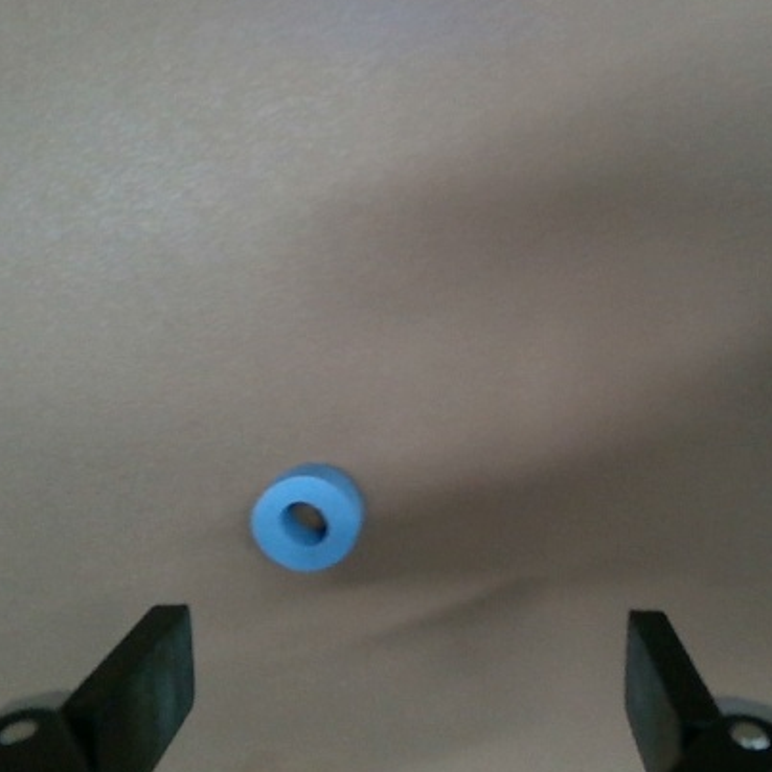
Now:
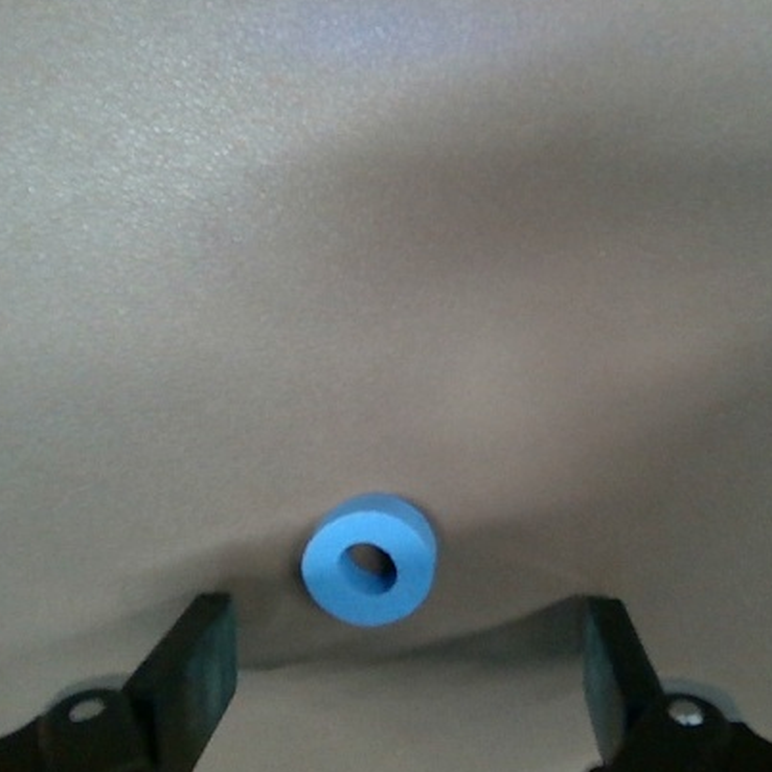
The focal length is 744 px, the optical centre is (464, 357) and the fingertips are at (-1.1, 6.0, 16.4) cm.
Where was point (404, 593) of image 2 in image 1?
[334, 544]
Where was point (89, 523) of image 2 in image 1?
[80, 497]
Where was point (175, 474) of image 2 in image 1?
[149, 453]
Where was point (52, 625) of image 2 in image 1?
[53, 584]
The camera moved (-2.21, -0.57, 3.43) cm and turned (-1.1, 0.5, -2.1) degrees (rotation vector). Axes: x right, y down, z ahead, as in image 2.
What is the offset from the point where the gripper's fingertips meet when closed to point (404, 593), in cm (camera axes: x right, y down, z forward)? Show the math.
Match in image 1: (334, 544)
Lens distortion: small
Corrected for the turn = (334, 544) rotated by (1.1, -0.5, 2.1) degrees = (321, 524)
Shift in x = 321 - 404 = -83 px
Pixels from centre = 321 - 464 = -143 px
Depth = (focal length × move right - pixels from centre × move ahead) / shift = (744 × (-2.21) - (-143) × 3.43) / (-83) = (-1644.24 - (-490.49)) / (-83) = -1153.75 / (-83) = 13.9 cm
Right of the camera = (x - centre x) × depth / focal length = (404 - 464) × 13.9 / 744 = -1.1 cm
Down from the camera = (y - centre y) × depth / focal length = (593 - 357) × 13.9 / 744 = 4.4 cm
From the fingertips = (right, down, depth) - fingertips = (-1.1, 4.4, 13.9) - (-1.1, 6.0, 16.4) = (0.0, -1.6, -2.5) cm
Would the fingertips close on that exact spot? no
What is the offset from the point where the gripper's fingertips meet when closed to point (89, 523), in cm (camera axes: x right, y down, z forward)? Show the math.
Match in image 1: (80, 497)
Lens distortion: small
Corrected for the turn = (80, 497) rotated by (1.1, -0.5, 2.1) degrees = (68, 469)
Shift in y = 469 - 523 = -54 px
Pixels from centre = 469 - 357 = 112 px
Depth = (focal length × move down - pixels from centre × move ahead) / shift = (744 × (-0.57) - 112 × 3.43) / (-54) = (-424.08 - 384.16) / (-54) = -808.24 / (-54) = 15.0 cm
Right of the camera = (x - centre x) × depth / focal length = (89 - 464) × 15.0 / 744 = -7.6 cm
Down from the camera = (y - centre y) × depth / focal length = (523 - 357) × 15.0 / 744 = 3.3 cm
From the fingertips = (right, down, depth) - fingertips = (-7.6, 3.3, 15.0) - (-1.1, 6.0, 16.4) = (-6.5, -2.7, -1.4) cm
Would the fingertips close on that exact spot? no
